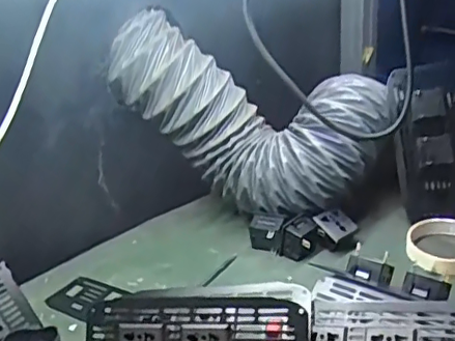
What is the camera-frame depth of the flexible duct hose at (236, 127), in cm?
72.1
